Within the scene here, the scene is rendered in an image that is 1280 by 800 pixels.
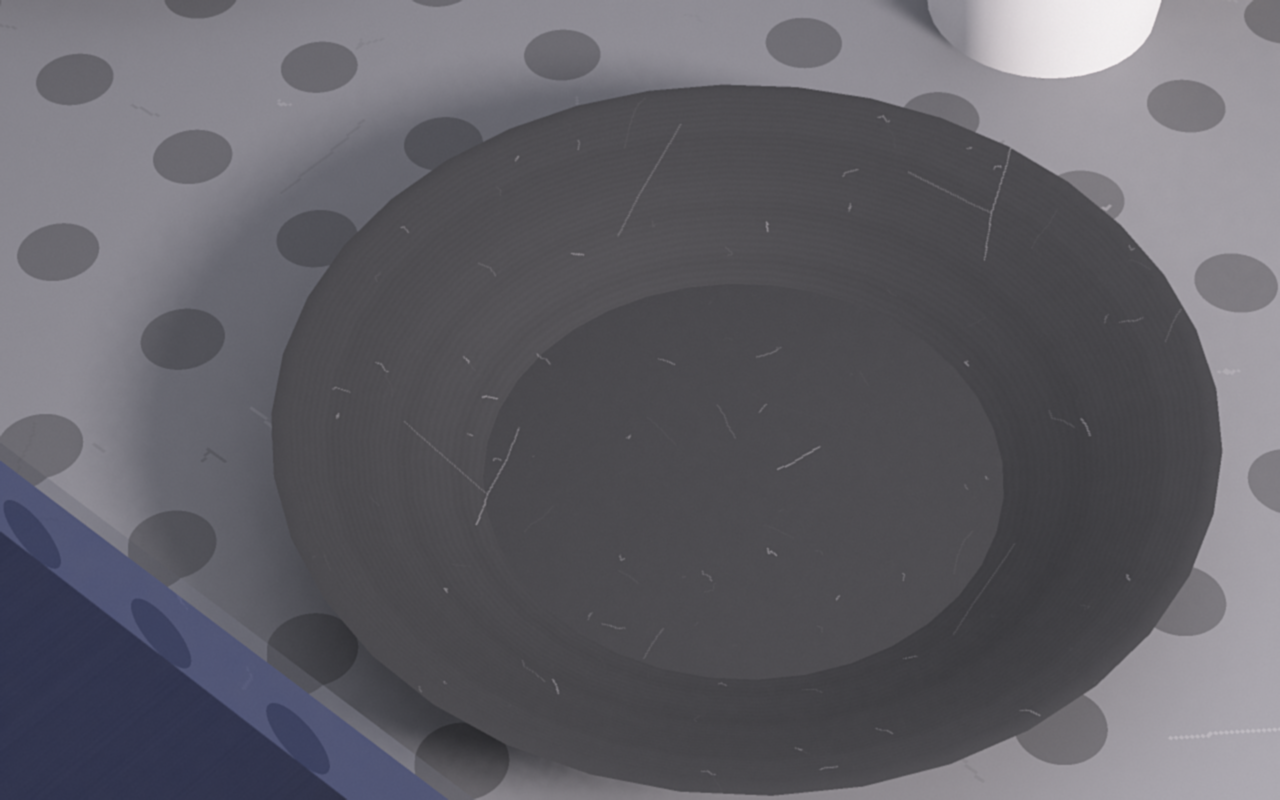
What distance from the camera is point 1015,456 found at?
0.530m

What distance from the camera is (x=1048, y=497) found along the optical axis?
52.0 centimetres

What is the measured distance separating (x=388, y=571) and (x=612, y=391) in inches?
2.58

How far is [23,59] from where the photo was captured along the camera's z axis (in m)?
0.613

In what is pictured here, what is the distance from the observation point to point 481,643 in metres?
0.492

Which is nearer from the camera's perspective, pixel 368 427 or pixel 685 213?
pixel 368 427

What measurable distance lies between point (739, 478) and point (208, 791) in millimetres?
943

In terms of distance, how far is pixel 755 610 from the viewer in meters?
0.508

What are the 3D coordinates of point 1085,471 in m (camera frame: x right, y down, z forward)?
(0.079, 0.013, 0.520)

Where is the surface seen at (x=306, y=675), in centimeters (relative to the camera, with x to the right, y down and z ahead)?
(-5.8, 4.8, 50.5)

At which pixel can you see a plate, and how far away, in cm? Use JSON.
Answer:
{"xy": [746, 440], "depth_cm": 53.4}

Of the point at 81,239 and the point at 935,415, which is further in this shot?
the point at 81,239

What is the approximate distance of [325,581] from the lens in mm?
490

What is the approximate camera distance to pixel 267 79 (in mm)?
608

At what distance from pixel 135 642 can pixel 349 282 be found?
0.802m

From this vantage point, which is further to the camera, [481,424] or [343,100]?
[343,100]

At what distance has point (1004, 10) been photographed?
59.3cm

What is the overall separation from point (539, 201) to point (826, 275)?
0.186ft
